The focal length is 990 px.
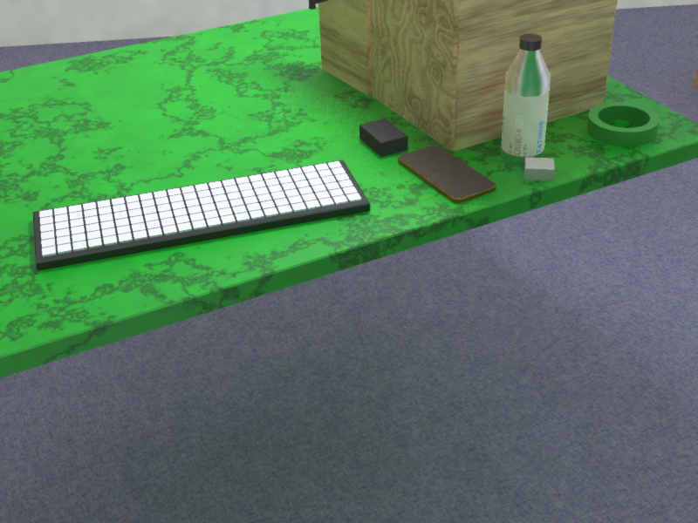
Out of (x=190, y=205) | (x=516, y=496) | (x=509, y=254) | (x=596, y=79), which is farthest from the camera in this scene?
(x=509, y=254)

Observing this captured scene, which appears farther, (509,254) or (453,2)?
(509,254)

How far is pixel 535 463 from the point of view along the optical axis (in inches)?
78.32

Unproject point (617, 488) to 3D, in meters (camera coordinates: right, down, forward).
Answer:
(0.522, 0.442, 1.927)

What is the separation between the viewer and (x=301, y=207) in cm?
130.7

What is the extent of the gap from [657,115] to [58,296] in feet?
2.957

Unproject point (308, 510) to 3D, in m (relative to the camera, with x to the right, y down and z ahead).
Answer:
(-0.078, 0.479, 1.906)

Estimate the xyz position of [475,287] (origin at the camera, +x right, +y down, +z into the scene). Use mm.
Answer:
(318, 65, 2496)

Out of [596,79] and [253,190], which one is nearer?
[253,190]

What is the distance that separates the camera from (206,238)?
1276mm

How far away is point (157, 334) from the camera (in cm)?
237.8

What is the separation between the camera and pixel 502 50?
1413mm

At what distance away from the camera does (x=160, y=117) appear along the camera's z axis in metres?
1.589

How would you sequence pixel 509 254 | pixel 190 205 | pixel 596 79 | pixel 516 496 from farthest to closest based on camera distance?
pixel 509 254
pixel 516 496
pixel 596 79
pixel 190 205

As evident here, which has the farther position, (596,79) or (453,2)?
(596,79)

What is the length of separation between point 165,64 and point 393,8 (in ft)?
1.598

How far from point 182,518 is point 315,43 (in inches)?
36.81

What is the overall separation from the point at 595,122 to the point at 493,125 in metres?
0.151

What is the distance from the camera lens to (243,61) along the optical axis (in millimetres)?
1768

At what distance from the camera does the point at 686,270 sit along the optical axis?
252.6 cm

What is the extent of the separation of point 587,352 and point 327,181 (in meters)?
1.121

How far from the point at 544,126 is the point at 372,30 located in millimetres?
336

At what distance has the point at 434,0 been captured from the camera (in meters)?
1.380
